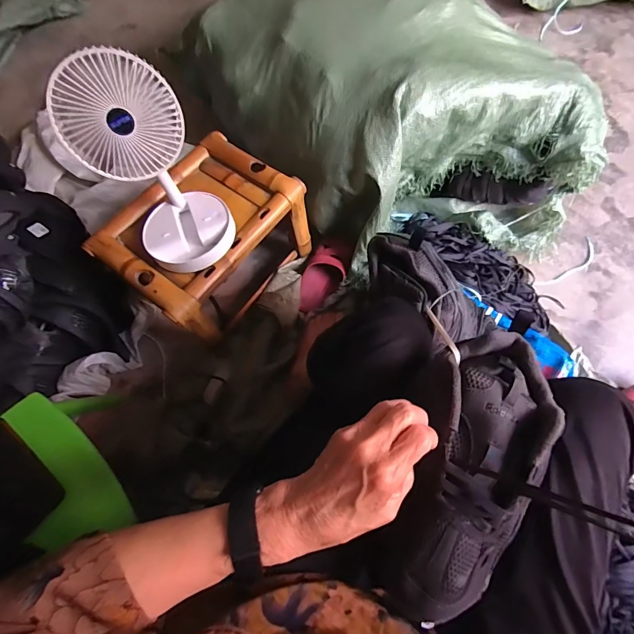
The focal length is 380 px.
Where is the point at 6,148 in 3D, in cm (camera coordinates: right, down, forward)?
(-87.9, -47.8, 107.6)

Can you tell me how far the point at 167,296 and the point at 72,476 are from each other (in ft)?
0.980

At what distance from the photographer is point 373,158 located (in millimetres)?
689

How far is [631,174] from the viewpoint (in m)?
1.057

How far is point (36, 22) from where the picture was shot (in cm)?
157.7

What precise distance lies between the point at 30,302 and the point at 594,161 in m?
1.175

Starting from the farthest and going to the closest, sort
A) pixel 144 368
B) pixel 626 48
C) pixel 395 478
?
pixel 626 48 > pixel 144 368 > pixel 395 478

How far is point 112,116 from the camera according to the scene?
52.1cm

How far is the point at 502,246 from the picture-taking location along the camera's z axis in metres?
0.894

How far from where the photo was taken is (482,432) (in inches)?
12.34

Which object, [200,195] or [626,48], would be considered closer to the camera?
[200,195]

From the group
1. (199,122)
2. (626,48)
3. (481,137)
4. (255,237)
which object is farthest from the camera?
(626,48)

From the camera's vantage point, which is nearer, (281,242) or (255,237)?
(255,237)

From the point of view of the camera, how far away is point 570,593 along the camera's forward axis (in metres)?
0.308

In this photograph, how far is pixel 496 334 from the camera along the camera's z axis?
1.178ft

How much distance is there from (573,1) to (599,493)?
173.7 cm

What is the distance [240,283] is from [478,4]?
82.0cm

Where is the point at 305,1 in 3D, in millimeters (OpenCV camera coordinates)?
(-25, -680, 799)

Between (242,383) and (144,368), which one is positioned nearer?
(242,383)

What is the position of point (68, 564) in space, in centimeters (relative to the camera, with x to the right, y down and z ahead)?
(-16.8, 16.7, 26.0)

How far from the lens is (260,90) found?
84.8 centimetres

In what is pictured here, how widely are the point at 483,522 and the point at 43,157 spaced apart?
1.468 metres

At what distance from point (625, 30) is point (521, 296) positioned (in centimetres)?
132.2
